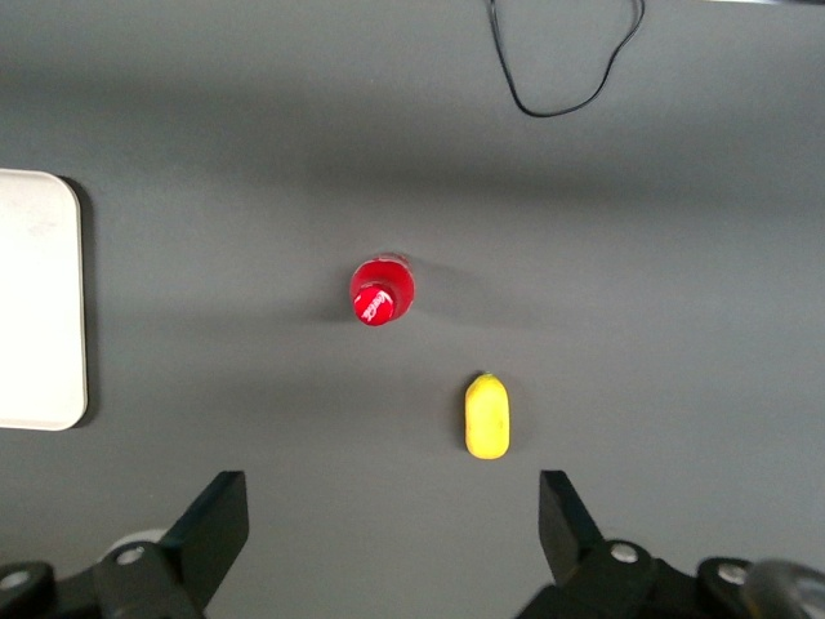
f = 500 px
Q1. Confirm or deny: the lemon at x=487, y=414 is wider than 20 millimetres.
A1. yes

